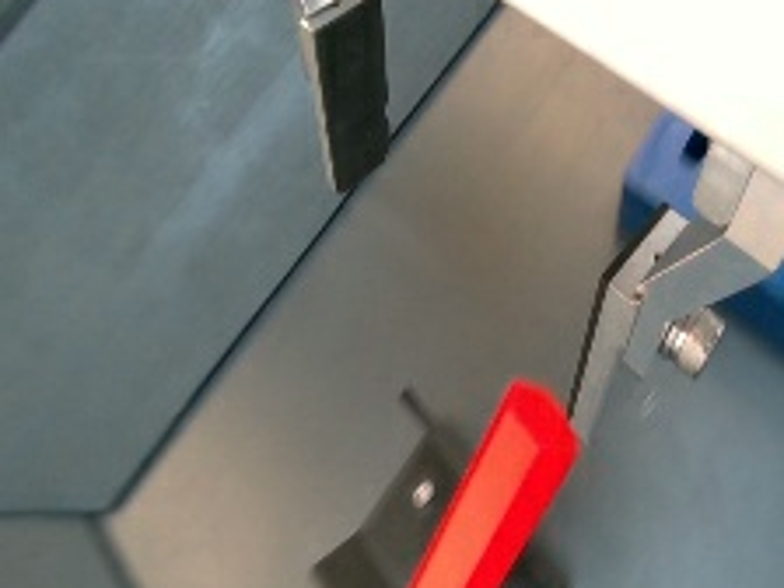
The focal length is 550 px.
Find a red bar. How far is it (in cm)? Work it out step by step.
Pixel: (530, 446)
Edges: (439, 525), (511, 561)
Size in the image = sqrt((511 - 439)**2 + (561 - 525)**2) = 80 px
Real size ~ 3.8 cm
Distance from the camera = focal length * real size / size in the image = 550 * 3.8 / 80 = 26.1 cm
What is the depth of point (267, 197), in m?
0.41
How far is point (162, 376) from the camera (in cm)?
40.9
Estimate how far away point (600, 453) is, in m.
0.35
